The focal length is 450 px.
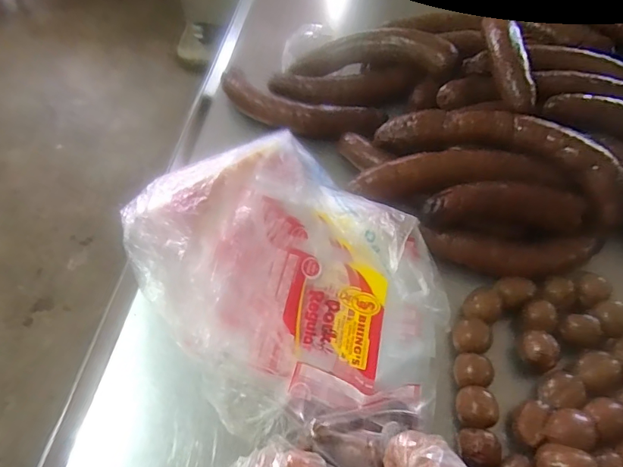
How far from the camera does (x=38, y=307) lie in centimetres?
142.8

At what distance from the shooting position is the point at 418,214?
0.472m

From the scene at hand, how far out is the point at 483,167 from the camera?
1.544ft

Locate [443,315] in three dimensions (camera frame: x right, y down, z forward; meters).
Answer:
(0.124, 0.077, 0.428)

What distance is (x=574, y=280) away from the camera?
0.459 meters

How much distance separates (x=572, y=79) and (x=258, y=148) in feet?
1.188

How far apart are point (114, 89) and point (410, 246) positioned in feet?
6.167

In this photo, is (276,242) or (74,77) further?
(74,77)

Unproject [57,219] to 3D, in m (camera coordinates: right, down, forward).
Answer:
(-0.894, -0.049, 1.603)

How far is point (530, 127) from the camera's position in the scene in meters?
0.479

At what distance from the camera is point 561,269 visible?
1.526ft

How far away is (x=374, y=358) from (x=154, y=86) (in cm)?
191.6

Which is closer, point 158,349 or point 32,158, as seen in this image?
point 158,349

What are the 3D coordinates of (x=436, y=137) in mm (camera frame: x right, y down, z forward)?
(138, -106, 501)

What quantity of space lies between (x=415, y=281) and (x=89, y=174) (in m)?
1.593

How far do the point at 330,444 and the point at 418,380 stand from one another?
11.7cm

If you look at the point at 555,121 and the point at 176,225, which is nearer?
the point at 176,225

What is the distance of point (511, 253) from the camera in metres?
0.468

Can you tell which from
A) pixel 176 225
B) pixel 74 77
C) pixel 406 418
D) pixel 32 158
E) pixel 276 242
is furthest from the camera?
pixel 74 77

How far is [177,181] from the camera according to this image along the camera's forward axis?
18.86 inches

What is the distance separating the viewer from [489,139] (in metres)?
0.485

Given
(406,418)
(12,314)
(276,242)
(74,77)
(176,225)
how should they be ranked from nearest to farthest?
(406,418) < (176,225) < (276,242) < (12,314) < (74,77)

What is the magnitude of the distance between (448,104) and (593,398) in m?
0.347
